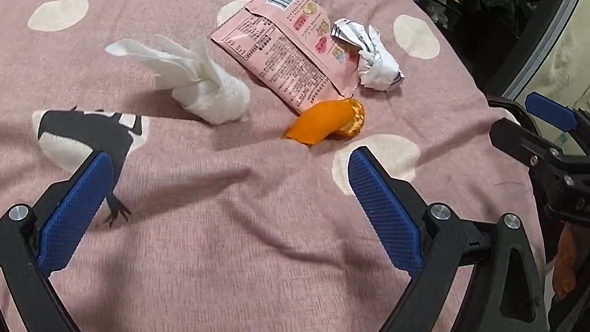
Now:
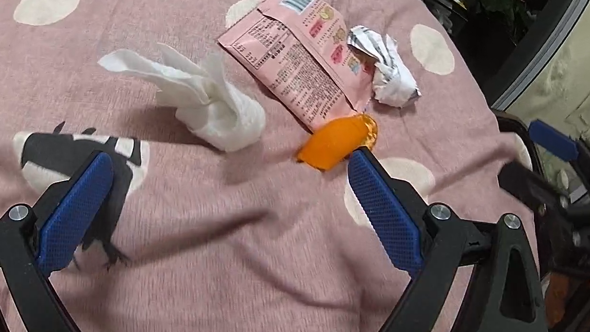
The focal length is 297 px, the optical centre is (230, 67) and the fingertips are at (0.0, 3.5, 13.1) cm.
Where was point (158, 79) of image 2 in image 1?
[155, 61]
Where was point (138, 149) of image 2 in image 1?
[139, 122]
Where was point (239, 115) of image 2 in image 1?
[223, 87]
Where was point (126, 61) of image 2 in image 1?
[128, 49]
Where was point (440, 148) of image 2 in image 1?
[424, 123]
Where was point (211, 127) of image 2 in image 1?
[201, 102]
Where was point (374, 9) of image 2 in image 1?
[357, 4]
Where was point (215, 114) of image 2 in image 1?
[204, 91]
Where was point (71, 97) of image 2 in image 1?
[82, 86]
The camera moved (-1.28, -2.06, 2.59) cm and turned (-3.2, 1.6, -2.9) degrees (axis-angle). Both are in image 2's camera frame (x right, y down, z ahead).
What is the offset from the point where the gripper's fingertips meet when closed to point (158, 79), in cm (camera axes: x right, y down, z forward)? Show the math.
Same point in image 1: (155, 61)
Lens distortion: small
With the camera's turn undone = (155, 61) rotated by (3.2, -1.6, 2.9) degrees = (147, 40)
Parallax in y = 40 - 79 = -39 px
Pixels from centre = 40 - 67 = -27 px
Depth = (focal length × move down - pixels from centre × move ahead) / parallax = (297 × (-2.06) - (-27) × 2.59) / (-39) = (-611.82 - (-69.93)) / (-39) = -541.89 / (-39) = 13.9 cm
Right of the camera = (x - centre x) × depth / focal length = (158 - 230) × 13.9 / 297 = -3.4 cm
Down from the camera = (y - centre y) × depth / focal length = (79 - 67) × 13.9 / 297 = 0.6 cm
From the fingertips = (right, down, depth) - fingertips = (-3.4, 0.6, 13.9) - (0.0, 3.5, 13.1) = (-3.4, -2.9, 0.8) cm
Between the fingers? no
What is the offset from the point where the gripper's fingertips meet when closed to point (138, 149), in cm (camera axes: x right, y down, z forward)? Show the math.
Same point in image 1: (139, 122)
Lens distortion: small
With the camera's turn undone = (139, 122) rotated by (3.2, -1.6, 2.9) degrees = (128, 101)
Parallax in y = 101 - 149 = -48 px
Pixels from centre = 101 - 67 = 34 px
Depth = (focal length × move down - pixels from centre × move ahead) / parallax = (297 × (-2.06) - 34 × 2.59) / (-48) = (-611.82 - 88.06) / (-48) = -699.88 / (-48) = 14.6 cm
Right of the camera ≈ -4.8 cm
Down from the camera ≈ 4.3 cm
From the fingertips = (right, down, depth) - fingertips = (-4.8, 4.3, 14.6) - (0.0, 3.5, 13.1) = (-4.8, 0.8, 1.5) cm
Between the fingers? maybe
